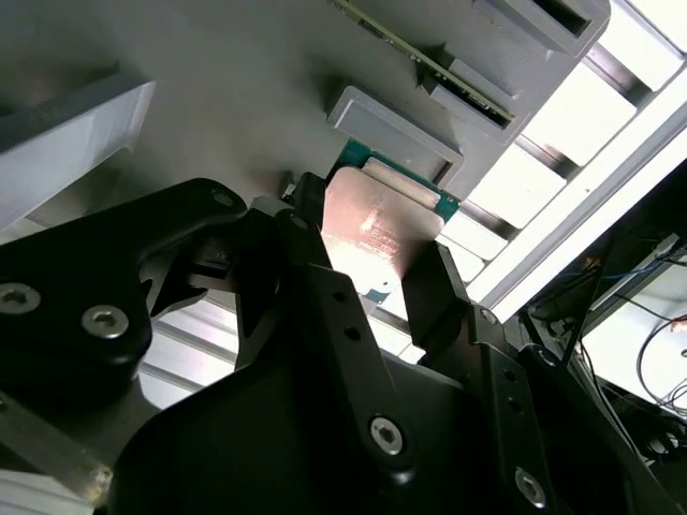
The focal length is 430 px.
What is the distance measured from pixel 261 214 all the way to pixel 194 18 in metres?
0.096

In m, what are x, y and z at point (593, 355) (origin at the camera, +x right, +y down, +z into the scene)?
(0.752, 0.300, 1.263)

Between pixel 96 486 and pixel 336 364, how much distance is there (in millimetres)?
38

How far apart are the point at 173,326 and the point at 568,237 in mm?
228

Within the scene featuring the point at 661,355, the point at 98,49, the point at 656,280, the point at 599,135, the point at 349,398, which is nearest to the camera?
the point at 349,398

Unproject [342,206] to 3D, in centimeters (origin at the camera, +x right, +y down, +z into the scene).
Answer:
(0.0, -1.6, 14.1)

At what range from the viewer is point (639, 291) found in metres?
1.118

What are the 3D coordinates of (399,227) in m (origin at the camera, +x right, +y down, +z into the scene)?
(0.020, -0.009, 0.145)

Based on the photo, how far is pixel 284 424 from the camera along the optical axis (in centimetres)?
6.6

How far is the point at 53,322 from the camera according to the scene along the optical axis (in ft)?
0.198

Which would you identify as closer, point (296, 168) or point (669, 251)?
point (296, 168)

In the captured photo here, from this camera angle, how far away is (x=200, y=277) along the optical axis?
102 mm

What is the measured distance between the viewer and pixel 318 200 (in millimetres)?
131

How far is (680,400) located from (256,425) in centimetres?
177.9

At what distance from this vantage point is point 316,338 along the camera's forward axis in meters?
0.075

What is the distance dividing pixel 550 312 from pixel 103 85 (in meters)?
1.376

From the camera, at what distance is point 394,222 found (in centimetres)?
14.4

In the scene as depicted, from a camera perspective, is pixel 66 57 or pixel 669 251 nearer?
pixel 66 57

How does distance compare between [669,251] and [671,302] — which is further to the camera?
[671,302]

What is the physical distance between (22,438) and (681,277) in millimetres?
1380

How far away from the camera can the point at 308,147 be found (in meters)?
0.186

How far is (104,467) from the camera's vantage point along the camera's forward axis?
0.056m

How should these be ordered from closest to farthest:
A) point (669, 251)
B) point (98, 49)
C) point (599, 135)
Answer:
point (98, 49) < point (599, 135) < point (669, 251)
